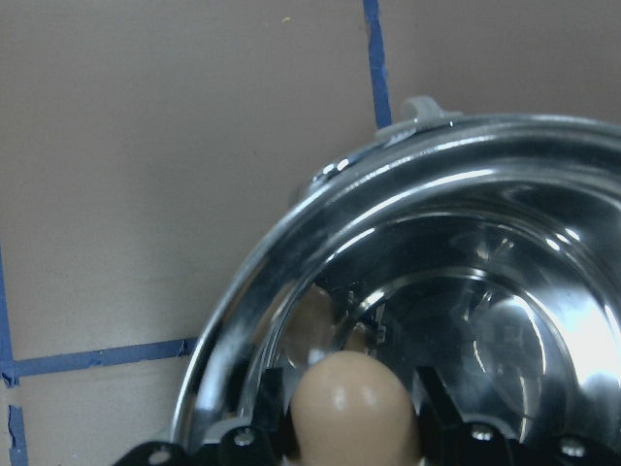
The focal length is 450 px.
Looking at the spot at 369,236 and the spot at 70,253, the camera sits closer to the spot at 369,236.
A string stretched from the spot at 518,238 to the spot at 18,384 would measure 29.7 cm.
Looking through the camera, the spot at 63,150 is about 27.0 cm away.
The spot at 369,236 lies at a distance from the spot at 70,253 of about 17.9 cm.
The picture puts the spot at 18,384 at a depth of 26.5 cm.
The camera sees the spot at 68,430 at a depth of 26.5 cm.
